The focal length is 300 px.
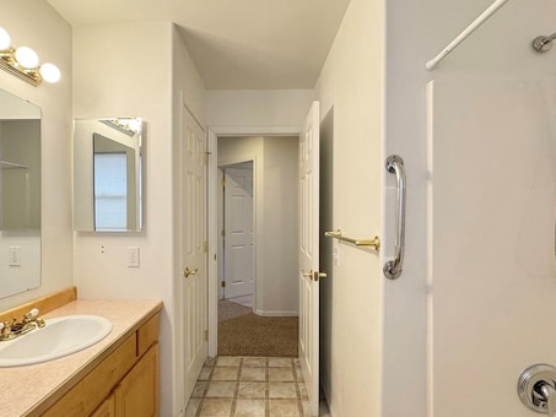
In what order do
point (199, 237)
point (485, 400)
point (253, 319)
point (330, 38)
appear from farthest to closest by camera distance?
1. point (253, 319)
2. point (199, 237)
3. point (330, 38)
4. point (485, 400)

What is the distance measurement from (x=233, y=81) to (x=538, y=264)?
2.32 m

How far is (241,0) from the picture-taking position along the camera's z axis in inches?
63.8

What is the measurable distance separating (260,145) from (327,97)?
1794mm

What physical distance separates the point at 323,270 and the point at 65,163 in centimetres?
190

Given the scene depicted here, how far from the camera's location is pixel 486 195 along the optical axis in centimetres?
117

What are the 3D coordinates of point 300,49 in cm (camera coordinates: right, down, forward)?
(14, -108, 212)

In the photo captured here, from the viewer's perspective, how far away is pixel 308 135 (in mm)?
2205

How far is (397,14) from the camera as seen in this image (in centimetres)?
120

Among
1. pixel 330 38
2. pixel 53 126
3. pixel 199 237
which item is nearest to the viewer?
pixel 53 126

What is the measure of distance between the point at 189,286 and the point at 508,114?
1985 mm

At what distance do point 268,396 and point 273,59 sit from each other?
2450 millimetres

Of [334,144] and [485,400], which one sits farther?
[334,144]

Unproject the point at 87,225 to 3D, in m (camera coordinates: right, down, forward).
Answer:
(-1.13, 0.10, 1.71)

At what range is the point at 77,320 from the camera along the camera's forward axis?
1390mm

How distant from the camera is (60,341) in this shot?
1.33 m

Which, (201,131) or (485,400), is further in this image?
(201,131)

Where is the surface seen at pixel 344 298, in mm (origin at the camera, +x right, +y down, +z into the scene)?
(367, 517, 1747)

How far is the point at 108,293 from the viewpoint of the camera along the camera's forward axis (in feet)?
5.64

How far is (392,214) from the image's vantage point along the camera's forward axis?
1.20 metres

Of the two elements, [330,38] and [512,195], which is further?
[330,38]

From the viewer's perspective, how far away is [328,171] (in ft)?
7.84

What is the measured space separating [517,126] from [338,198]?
36.7 inches
